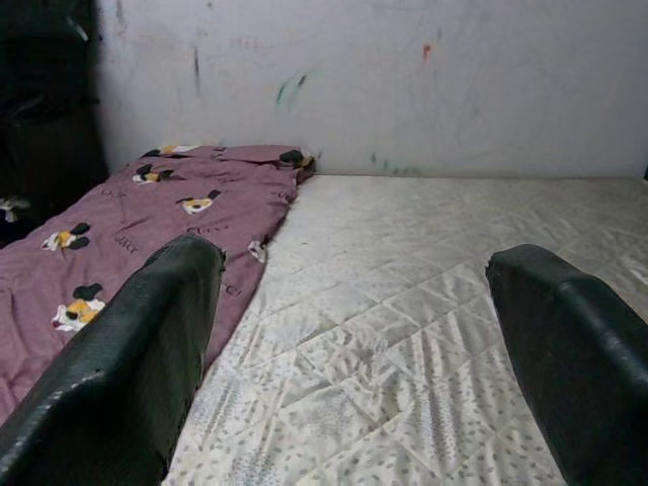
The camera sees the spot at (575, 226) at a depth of 103 cm.
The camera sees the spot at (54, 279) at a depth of 82 cm.
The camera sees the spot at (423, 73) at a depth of 127 cm.
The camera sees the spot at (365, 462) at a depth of 48 cm.
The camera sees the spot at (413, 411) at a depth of 55 cm.
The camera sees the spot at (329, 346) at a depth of 66 cm.
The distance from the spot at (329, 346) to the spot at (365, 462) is 20 cm.
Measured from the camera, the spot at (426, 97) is 130 cm away.
